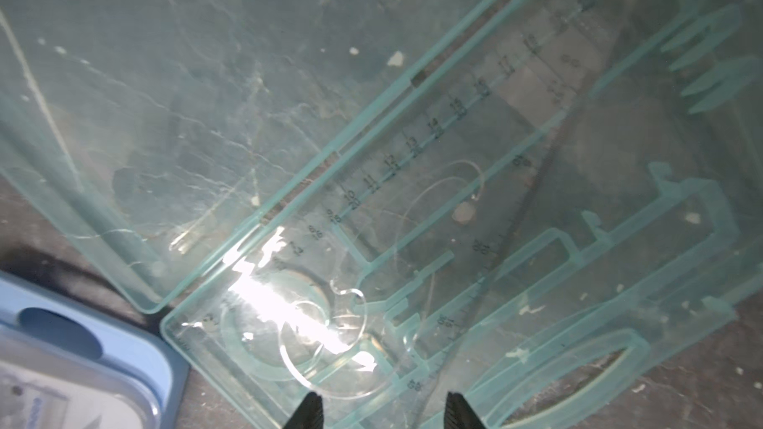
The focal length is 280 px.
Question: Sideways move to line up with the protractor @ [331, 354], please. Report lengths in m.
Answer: 0.029 meters left

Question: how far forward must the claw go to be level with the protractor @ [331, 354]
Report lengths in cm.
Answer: 3.8 centimeters

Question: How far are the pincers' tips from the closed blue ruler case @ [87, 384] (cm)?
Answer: 13.7 centimeters

